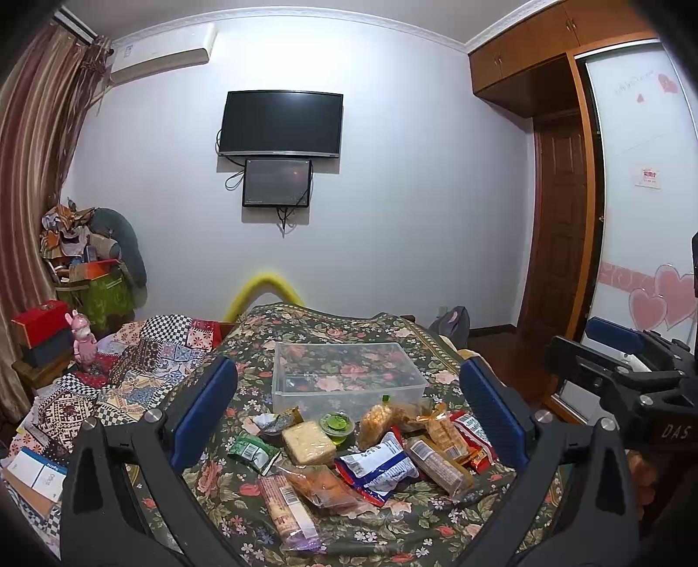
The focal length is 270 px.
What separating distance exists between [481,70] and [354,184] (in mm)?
1485

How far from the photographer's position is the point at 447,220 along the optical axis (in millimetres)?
1830

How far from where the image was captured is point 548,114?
1.50 metres

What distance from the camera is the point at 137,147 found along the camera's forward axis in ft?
3.95

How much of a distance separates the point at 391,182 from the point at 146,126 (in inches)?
69.59

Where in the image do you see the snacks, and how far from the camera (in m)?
(363, 458), 0.284 m

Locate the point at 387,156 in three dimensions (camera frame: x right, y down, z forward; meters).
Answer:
(0.247, -0.824, 1.621)

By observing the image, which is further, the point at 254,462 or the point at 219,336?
the point at 219,336

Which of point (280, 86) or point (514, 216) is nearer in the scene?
point (280, 86)

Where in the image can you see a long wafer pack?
(287, 510)

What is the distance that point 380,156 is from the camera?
1612 mm

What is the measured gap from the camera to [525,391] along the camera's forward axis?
54.30 inches

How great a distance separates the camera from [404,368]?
1.674 feet

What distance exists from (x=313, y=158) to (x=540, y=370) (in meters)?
2.21

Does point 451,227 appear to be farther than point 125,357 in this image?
Yes

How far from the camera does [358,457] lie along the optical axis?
11.33 inches

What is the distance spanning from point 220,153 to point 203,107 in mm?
415

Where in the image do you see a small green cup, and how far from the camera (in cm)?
(337,425), 35.6 cm

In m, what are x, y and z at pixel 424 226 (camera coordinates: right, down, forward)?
(0.521, -0.388, 1.801)

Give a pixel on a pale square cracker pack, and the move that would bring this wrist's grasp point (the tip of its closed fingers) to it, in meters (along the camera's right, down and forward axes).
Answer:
[307, 442], offset (-0.058, 0.187, 0.190)

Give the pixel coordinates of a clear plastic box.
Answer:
(344, 374)

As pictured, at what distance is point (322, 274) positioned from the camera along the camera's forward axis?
67.78 inches

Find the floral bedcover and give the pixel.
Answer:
[305, 322]
